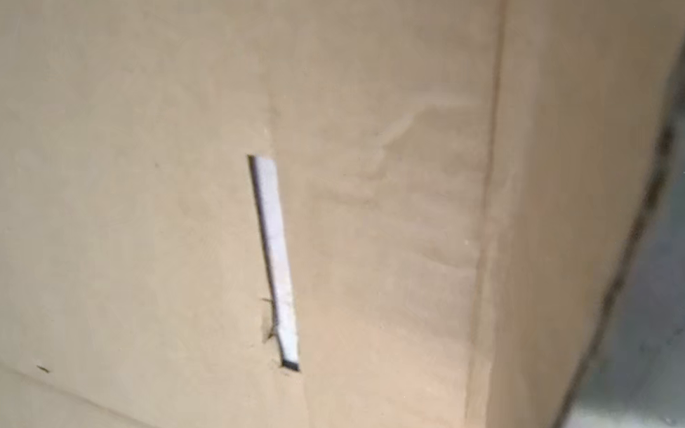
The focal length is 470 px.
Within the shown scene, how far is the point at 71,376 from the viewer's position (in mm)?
211

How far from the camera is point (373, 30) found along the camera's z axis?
0.090 m

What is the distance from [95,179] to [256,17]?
0.072 metres

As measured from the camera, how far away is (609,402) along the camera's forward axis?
0.089 metres

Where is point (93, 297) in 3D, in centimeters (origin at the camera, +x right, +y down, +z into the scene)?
(-7.4, 2.6, 17.7)

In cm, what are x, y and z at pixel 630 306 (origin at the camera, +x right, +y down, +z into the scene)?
(5.4, 1.6, 7.9)

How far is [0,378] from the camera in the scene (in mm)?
244

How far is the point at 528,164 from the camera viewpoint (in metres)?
0.082

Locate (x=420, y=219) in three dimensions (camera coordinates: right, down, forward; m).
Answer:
(0.017, 0.001, 0.099)

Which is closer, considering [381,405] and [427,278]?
[427,278]

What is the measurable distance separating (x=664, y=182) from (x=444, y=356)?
2.45 inches

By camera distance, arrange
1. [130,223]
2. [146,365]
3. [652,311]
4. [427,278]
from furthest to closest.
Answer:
[146,365] > [130,223] > [427,278] > [652,311]

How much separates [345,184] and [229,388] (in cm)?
8.6

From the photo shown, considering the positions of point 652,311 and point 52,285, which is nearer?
point 652,311

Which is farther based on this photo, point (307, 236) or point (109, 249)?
point (109, 249)

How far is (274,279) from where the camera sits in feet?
0.426

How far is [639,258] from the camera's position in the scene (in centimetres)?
7.5

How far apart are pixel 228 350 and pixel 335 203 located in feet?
0.217

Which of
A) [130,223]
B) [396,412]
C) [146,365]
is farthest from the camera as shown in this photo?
[146,365]

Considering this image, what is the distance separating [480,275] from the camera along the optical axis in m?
0.096

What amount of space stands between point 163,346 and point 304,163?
90mm

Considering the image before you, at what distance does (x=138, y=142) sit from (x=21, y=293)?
0.096m

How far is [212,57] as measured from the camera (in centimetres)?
11.3
